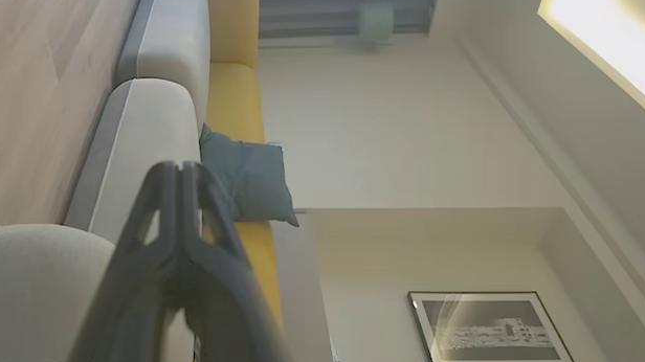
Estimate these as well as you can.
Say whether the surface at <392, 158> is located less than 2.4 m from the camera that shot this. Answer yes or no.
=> no
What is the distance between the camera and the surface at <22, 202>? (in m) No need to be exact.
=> about 1.1 m
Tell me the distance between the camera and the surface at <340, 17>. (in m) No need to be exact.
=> about 4.0 m
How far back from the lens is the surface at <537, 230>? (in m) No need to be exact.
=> about 3.1 m
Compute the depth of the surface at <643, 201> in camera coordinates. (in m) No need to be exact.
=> about 2.9 m
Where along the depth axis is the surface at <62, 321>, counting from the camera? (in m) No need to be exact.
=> about 0.6 m
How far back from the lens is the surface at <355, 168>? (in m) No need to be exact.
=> about 3.0 m
